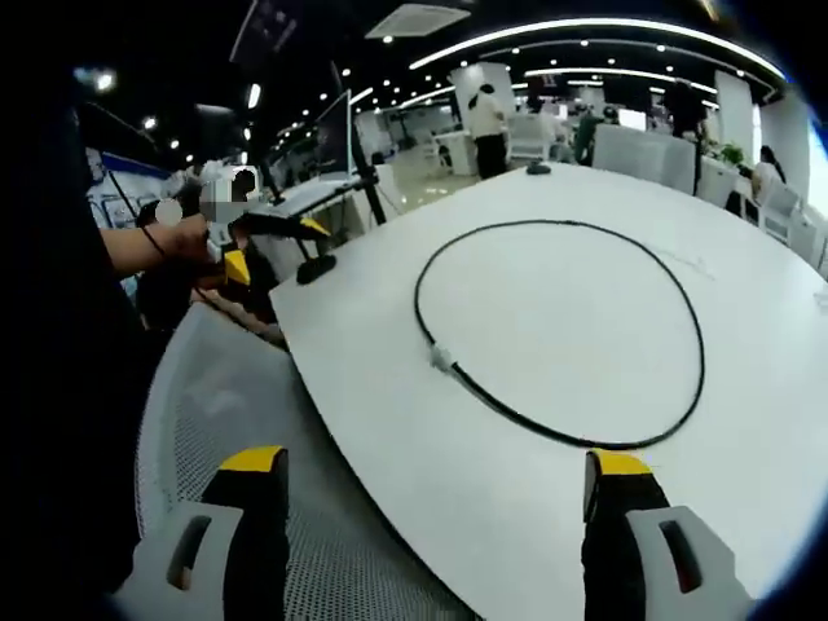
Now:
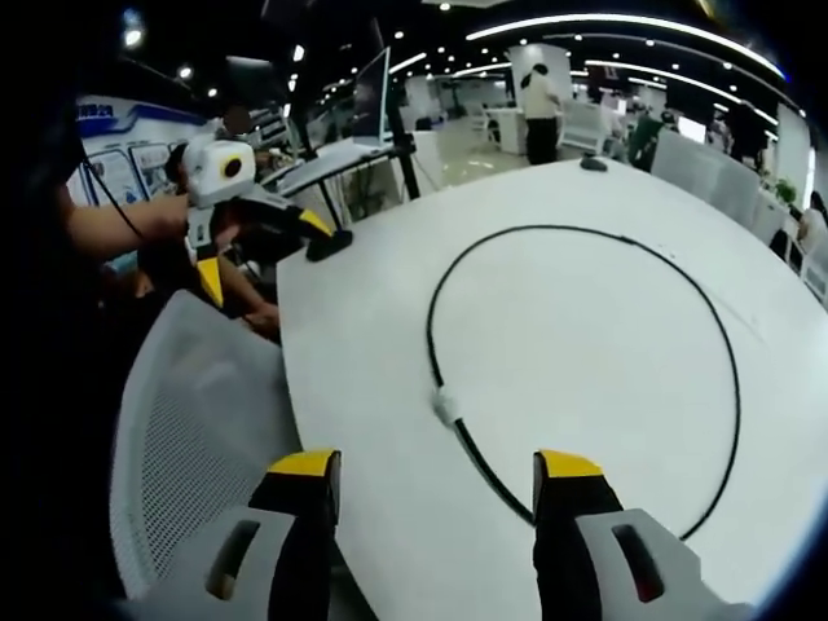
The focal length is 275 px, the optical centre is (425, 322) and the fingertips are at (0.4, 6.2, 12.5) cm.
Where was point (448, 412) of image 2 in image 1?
[446, 363]
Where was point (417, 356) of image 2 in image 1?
[411, 334]
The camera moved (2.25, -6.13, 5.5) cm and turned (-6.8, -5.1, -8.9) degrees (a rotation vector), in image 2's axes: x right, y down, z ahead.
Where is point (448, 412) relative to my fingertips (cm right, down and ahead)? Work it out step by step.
In image 1: (446, 363)
Lens distortion: small
Without the rotation = (446, 363) rotated by (6.8, 5.1, 8.9) degrees = (466, 335)
Shift in y = 335 - 412 = -77 px
Pixels from centre = 335 - 322 = 13 px
Depth = (focal length × move down - pixels from centre × move ahead) / shift = (275 × (-6.13) - 13 × 5.5) / (-77) = (-1685.75 - 71.5) / (-77) = -1757.25 / (-77) = 22.8 cm
Right of the camera ≈ 2.0 cm
Down from the camera ≈ 7.9 cm
From the fingertips = (right, down, depth) - fingertips = (2.0, 7.9, 22.8) - (0.4, 6.2, 12.5) = (1.6, 1.7, 10.3) cm
Is that point where the fingertips would close? no
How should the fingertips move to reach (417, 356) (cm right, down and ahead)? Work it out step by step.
In image 1: (411, 334)
Lens distortion: small
Without the rotation = (411, 334) rotated by (6.8, 5.1, 8.9) degrees = (436, 301)
Shift in y = 301 - 356 = -55 px
Pixels from centre = 301 - 322 = -21 px
Depth = (focal length × move down - pixels from centre × move ahead) / shift = (275 × (-6.13) - (-21) × 5.5) / (-55) = (-1685.75 - (-115.5)) / (-55) = -1570.25 / (-55) = 28.6 cm
Right of the camera = (x - centre x) × depth / focal length = (417 - 425) × 28.6 / 275 = -0.8 cm
Down from the camera = (y - centre y) × depth / focal length = (356 - 322) × 28.6 / 275 = 3.5 cm
From the fingertips = (right, down, depth) - fingertips = (-0.8, 3.5, 28.6) - (0.4, 6.2, 12.5) = (-1.2, -2.7, 16.1) cm
Is that point where the fingertips would close? no
